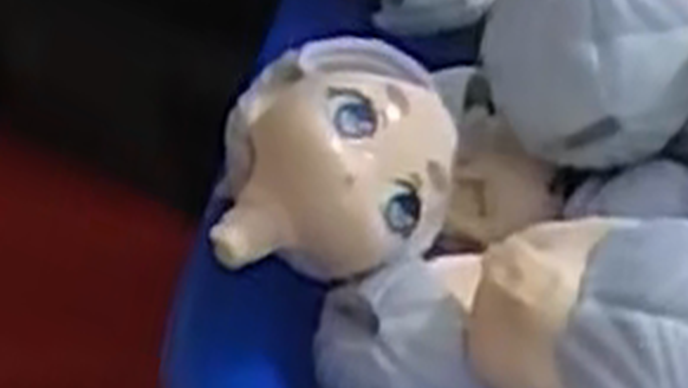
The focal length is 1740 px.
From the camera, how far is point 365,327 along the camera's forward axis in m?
0.171

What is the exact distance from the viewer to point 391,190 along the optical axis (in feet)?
0.538

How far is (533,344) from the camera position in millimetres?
157

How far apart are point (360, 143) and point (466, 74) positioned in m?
0.036

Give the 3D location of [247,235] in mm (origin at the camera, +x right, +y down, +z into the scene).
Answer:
(-9, 4, 167)

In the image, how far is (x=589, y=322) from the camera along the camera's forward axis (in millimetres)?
154

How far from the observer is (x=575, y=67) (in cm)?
18.1

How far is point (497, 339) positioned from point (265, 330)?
2.9 cm

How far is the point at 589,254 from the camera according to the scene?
15.8 centimetres

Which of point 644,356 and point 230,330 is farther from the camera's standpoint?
point 230,330

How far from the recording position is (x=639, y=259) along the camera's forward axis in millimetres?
155

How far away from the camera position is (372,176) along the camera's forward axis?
0.538 feet

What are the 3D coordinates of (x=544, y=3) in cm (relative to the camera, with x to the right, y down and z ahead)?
(2.1, -2.0, 18.1)

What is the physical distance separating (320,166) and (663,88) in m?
0.038

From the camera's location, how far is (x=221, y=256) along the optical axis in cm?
16.9

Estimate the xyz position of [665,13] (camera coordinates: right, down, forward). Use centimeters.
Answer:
(3.3, -1.9, 17.8)

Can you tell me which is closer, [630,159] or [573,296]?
[573,296]

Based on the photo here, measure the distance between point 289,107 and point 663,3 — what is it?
0.133ft

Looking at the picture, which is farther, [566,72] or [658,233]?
[566,72]

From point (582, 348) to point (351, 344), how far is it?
0.028 metres
